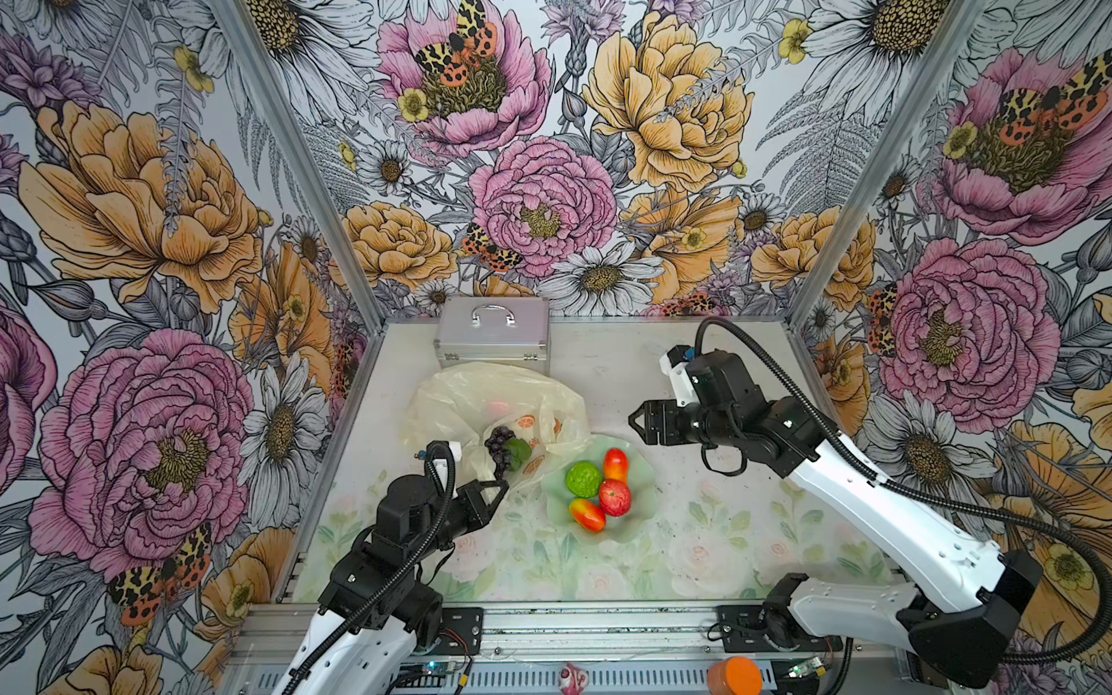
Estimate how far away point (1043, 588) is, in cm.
62.6
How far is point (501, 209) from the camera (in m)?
1.036
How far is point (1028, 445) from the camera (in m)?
0.649
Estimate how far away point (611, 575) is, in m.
0.815
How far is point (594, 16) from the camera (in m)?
0.767
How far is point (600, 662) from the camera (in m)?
0.724
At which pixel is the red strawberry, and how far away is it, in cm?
(615, 498), 84.3 cm
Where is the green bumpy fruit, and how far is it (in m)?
(582, 478), 0.873 m
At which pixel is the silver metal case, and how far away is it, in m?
(470, 329), 1.016 m
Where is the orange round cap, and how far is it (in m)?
(735, 675), 0.624 m
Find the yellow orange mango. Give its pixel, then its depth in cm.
(588, 514), 83.9 cm
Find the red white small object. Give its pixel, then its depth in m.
(572, 680), 0.668 m
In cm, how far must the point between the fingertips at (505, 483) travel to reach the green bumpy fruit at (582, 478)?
19.0
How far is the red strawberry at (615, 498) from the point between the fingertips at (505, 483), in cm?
22.9
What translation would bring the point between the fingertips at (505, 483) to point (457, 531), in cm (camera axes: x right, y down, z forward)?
-5.4, 3.9, -10.5
